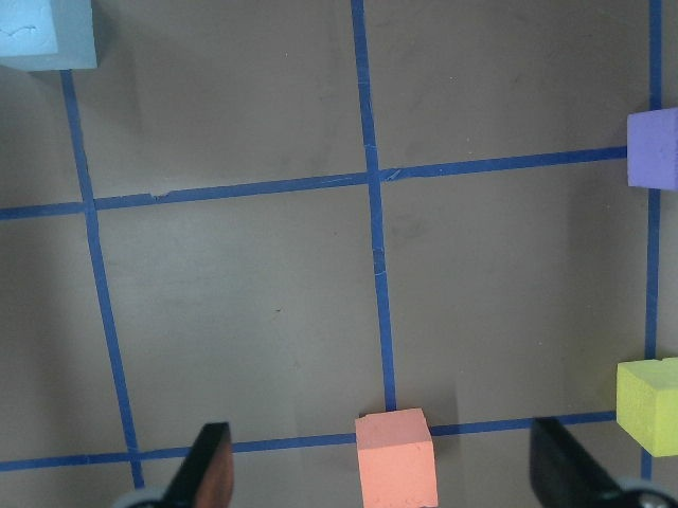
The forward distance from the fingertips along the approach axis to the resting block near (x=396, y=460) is 22.5 centimetres.
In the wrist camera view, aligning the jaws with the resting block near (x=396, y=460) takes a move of 3.2 centimetres to the right and 13.5 centimetres down.
